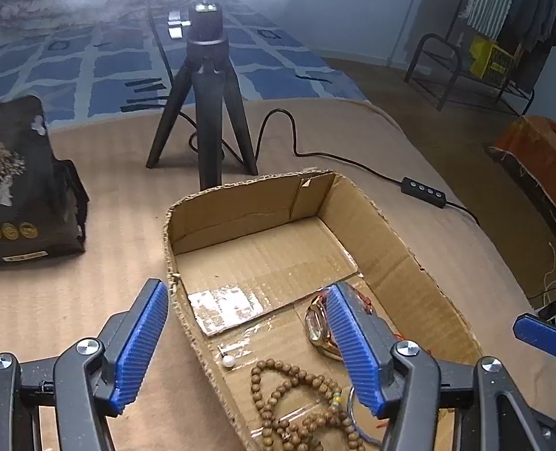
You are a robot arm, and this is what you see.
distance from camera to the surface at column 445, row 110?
61.0 in.
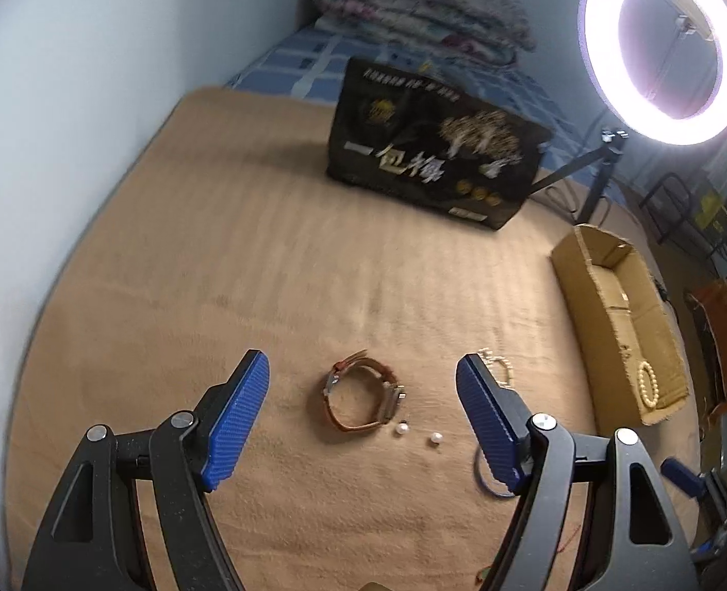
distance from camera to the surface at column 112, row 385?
7.4 in.
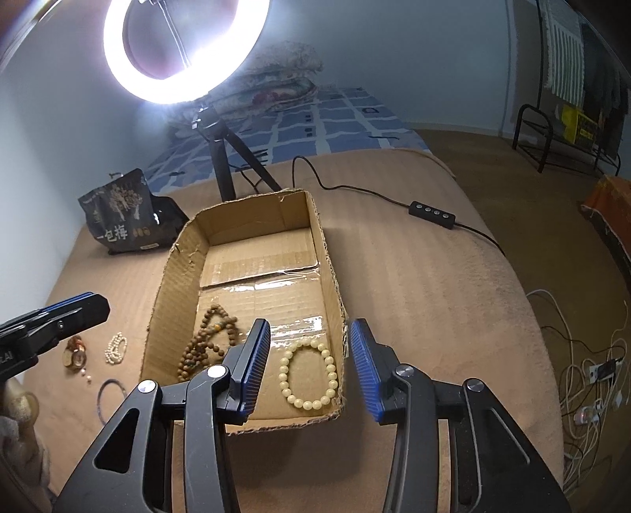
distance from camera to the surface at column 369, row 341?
3.8 in.
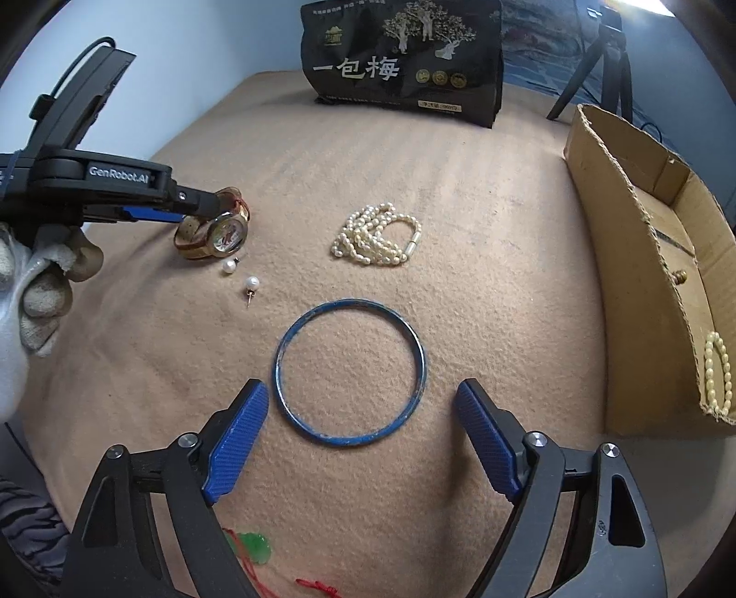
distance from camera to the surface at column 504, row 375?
4.5 in.
